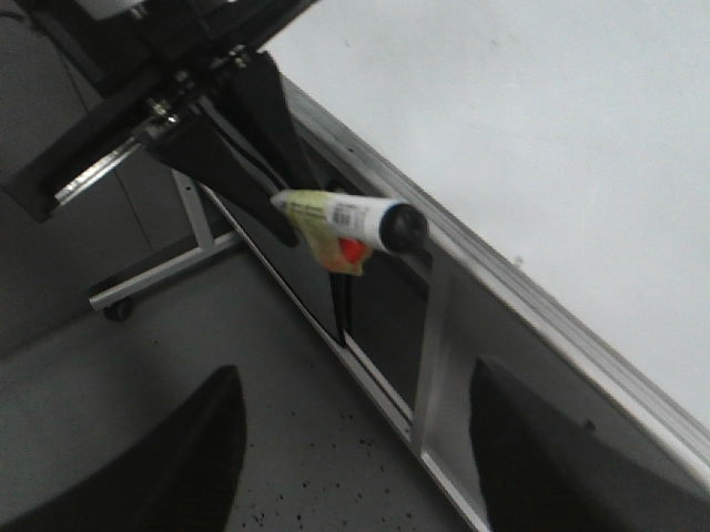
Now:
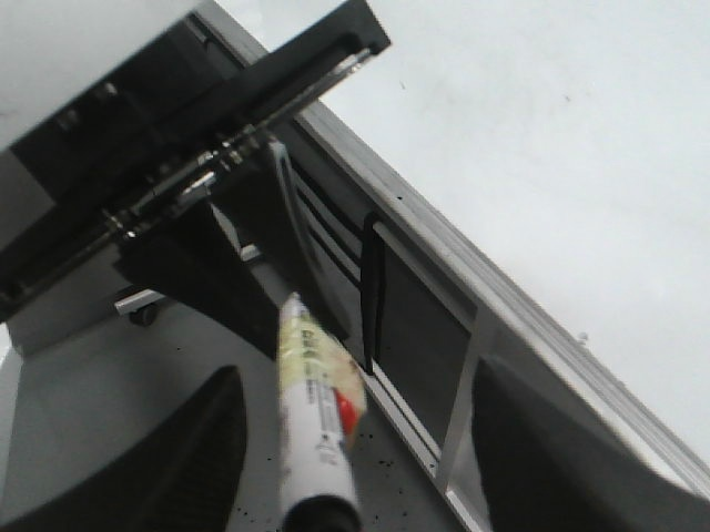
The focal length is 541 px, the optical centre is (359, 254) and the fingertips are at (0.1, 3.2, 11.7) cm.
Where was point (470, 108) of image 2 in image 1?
[410, 59]
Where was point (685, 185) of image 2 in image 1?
[598, 114]
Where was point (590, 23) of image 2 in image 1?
out of view
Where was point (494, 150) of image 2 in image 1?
[433, 97]
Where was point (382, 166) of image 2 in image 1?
[332, 122]
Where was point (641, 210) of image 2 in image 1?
[562, 140]
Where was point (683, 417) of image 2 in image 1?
[607, 321]
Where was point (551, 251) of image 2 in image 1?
[488, 185]
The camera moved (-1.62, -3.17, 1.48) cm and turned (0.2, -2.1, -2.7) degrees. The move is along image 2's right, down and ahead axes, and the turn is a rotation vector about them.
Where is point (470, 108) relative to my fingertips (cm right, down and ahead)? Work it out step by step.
In image 1: (410, 59)
Lens distortion: small
Corrected for the turn = (410, 59) rotated by (-0.2, 2.1, 2.7) degrees = (439, 63)
Shift in y = 63 - 108 = -45 px
Pixels from centre = 63 - 254 = -191 px
Depth = (focal length × move down - pixels from centre × move ahead) / shift = (541 × (-3.17) - (-191) × 1.48) / (-45) = (-1714.97 - (-282.68)) / (-45) = -1432.29 / (-45) = 31.8 cm
Right of the camera = (x - centre x) × depth / focal length = (470 - 359) × 31.8 / 541 = 6.5 cm
Down from the camera = (y - centre y) × depth / focal length = (108 - 254) × 31.8 / 541 = -8.6 cm
From the fingertips = (right, down, depth) - fingertips = (6.5, -8.6, 31.8) - (0.1, 3.2, 11.7) = (6.4, -11.8, 20.1) cm
Between the fingers? no
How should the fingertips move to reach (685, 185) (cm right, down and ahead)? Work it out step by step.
In image 1: (598, 114)
Lens distortion: small
Corrected for the turn = (598, 114) rotated by (-0.2, 2.1, 2.7) degrees = (628, 126)
Shift in y = 126 - 185 = -59 px
Pixels from centre = 126 - 254 = -128 px
Depth = (focal length × move down - pixels from centre × move ahead) / shift = (541 × (-3.17) - (-128) × 1.48) / (-59) = (-1714.97 - (-189.44)) / (-59) = -1525.53 / (-59) = 25.9 cm
Right of the camera ≈ 15.4 cm
Down from the camera ≈ -3.2 cm
From the fingertips = (right, down, depth) - fingertips = (15.4, -3.2, 25.9) - (0.1, 3.2, 11.7) = (15.3, -6.4, 14.2) cm
Between the fingers? no
